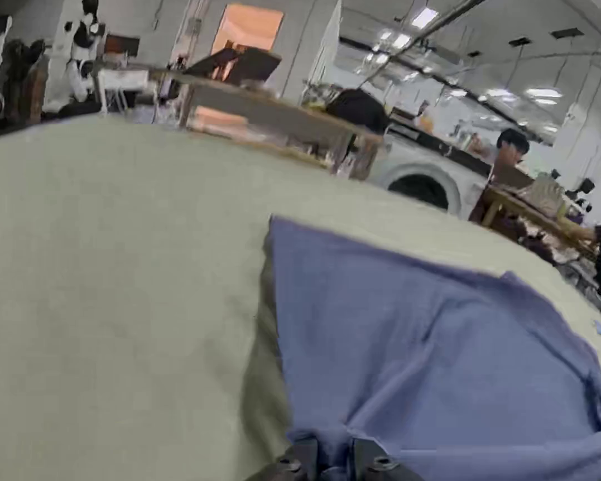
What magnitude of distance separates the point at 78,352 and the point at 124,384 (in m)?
0.047

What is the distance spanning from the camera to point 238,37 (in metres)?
5.345

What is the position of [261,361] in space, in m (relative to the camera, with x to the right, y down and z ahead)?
(-0.031, 0.093, 0.234)

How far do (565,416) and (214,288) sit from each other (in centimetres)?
43.6

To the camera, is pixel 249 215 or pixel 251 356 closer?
pixel 251 356

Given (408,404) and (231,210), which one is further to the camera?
(231,210)

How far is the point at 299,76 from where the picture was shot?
5.623 metres

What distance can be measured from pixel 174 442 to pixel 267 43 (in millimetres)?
6587

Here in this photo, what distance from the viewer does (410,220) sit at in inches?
32.75

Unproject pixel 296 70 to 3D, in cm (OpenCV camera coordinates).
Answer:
(-13.9, -324.5, 556.8)

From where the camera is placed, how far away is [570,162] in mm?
4812

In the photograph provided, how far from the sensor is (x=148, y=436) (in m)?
0.150

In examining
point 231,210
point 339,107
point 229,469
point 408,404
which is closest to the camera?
point 229,469

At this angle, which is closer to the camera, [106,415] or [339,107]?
[106,415]

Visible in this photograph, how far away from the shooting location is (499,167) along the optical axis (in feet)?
5.609

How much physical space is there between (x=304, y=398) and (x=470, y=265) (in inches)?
23.19

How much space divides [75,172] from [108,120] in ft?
2.079

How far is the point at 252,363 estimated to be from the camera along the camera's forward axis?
0.229 meters

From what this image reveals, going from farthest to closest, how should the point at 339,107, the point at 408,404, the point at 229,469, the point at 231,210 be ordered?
1. the point at 339,107
2. the point at 231,210
3. the point at 408,404
4. the point at 229,469

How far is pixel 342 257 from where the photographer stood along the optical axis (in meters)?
0.430

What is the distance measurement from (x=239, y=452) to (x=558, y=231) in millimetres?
1991

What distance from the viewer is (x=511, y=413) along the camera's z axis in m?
0.214

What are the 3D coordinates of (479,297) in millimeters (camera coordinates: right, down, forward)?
(292, 85, 461)
